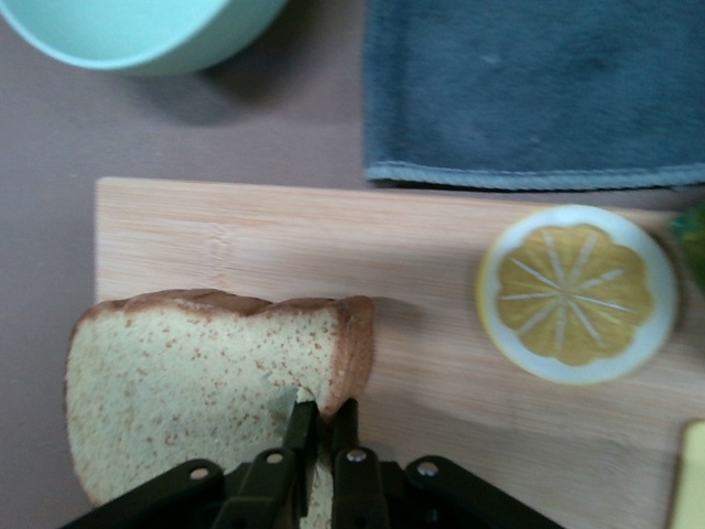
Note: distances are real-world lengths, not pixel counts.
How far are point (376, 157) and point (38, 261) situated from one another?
20.0 centimetres

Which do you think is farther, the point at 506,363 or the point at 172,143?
the point at 172,143

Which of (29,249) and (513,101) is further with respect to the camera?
(29,249)

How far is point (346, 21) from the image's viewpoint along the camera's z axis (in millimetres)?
168

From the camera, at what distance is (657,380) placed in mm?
133

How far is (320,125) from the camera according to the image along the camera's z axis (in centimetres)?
17.4

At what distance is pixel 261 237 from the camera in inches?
6.82

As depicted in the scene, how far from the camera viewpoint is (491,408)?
0.150 m

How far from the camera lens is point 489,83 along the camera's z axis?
0.149 meters

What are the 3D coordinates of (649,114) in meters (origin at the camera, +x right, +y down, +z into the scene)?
(0.094, -0.049, 0.135)

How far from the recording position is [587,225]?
13.3 cm

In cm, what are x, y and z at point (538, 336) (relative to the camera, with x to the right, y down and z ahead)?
(6.1, 2.3, 14.1)

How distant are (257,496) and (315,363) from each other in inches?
2.06

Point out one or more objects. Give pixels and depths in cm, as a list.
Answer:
- green bowl (142,28): 17.8 cm

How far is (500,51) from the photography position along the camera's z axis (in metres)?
0.147

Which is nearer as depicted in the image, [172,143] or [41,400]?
[172,143]

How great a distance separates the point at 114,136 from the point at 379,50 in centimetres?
13.9

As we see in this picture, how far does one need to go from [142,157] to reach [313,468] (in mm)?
162
